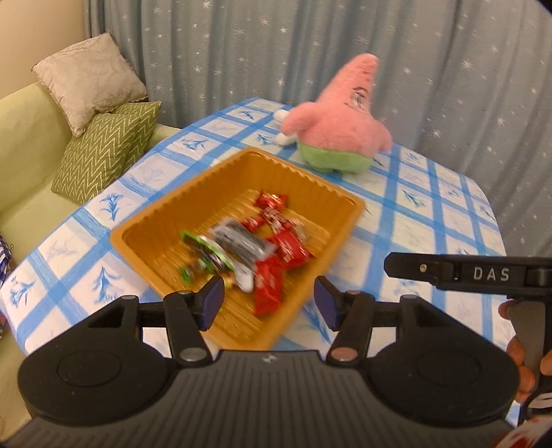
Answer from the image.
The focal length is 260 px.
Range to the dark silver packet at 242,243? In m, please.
Approximately 0.324m.
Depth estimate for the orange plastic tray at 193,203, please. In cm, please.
34.3cm or so.
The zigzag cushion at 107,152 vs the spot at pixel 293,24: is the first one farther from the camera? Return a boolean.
True
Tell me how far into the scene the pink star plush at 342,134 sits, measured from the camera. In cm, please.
41.3cm or so.
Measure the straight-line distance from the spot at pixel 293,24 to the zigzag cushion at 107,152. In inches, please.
Close to 28.8in.
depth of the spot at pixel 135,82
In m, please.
Approximately 0.936m.
